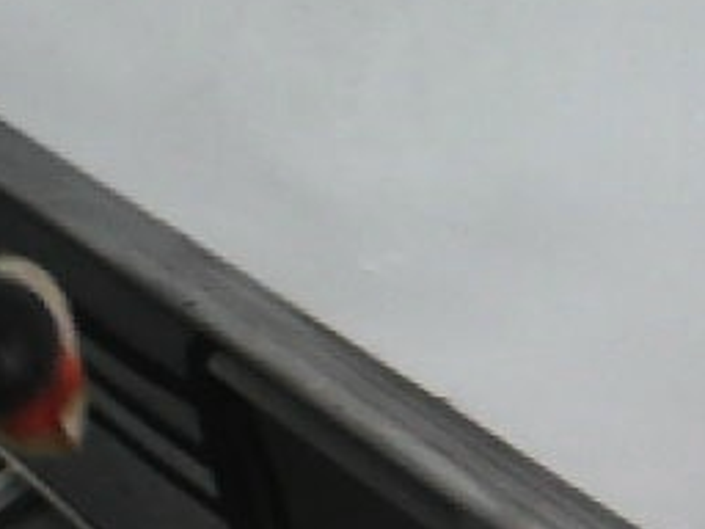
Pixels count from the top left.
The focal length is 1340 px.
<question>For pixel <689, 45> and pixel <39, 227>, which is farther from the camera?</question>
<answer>Checking pixel <689, 45> against pixel <39, 227>, the farther from the camera turns out to be pixel <39, 227>.</answer>
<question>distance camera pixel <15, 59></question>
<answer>The estimated depth of pixel <15, 59> from the camera is 44.1 centimeters.</answer>
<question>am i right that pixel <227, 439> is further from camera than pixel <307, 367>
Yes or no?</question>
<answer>Yes.</answer>
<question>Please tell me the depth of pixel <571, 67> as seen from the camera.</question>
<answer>Pixel <571, 67> lies at roughly 31.8 centimeters from the camera.</answer>
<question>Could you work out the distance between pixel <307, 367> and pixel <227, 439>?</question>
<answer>A string stretched from pixel <307, 367> to pixel <227, 439> would measure 22.3 centimeters.</answer>
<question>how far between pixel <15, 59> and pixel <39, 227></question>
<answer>The distance separating pixel <15, 59> and pixel <39, 227> is roughly 5.6 centimeters.</answer>
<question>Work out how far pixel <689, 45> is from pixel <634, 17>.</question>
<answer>The direct distance between pixel <689, 45> and pixel <634, 17> works out to 1.6 centimeters.</answer>
